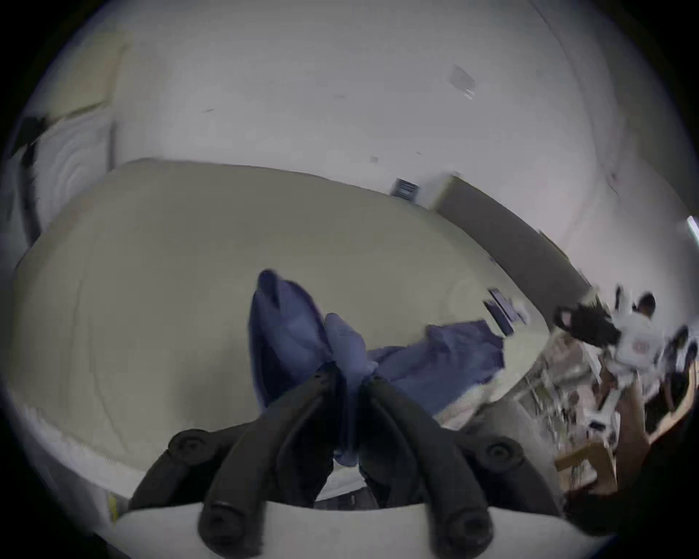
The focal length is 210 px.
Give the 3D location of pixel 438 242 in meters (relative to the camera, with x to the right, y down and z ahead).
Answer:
(0.390, -0.170, 0.855)

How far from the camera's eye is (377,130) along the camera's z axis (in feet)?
3.179

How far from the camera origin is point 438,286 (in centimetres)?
57.4

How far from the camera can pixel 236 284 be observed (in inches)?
13.13

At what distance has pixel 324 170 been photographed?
106.1 centimetres

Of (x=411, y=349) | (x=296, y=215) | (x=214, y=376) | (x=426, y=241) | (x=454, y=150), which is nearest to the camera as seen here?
(x=214, y=376)

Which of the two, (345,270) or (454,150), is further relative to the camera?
(454,150)

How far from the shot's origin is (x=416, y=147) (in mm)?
1098

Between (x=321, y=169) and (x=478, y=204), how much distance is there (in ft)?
3.108

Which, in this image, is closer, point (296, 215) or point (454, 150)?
point (296, 215)

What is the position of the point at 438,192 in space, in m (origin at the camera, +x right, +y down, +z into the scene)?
(0.651, -0.649, 1.355)

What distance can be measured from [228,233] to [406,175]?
3.904 feet

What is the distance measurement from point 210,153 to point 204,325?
1.018m

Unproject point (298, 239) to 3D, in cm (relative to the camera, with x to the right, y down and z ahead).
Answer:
(-13.0, -10.3, 50.3)

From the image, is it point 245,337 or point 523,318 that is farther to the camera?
point 523,318

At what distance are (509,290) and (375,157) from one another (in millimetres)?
1021

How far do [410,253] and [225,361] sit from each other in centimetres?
60.2

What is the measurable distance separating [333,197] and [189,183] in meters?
0.601

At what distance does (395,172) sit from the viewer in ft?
3.918

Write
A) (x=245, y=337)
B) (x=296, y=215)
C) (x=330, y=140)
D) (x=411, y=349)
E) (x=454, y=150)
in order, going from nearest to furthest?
(x=245, y=337) → (x=411, y=349) → (x=296, y=215) → (x=330, y=140) → (x=454, y=150)

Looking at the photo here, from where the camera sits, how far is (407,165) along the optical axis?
1.180 meters

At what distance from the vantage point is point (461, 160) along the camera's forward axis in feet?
4.041

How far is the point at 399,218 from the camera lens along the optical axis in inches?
36.60
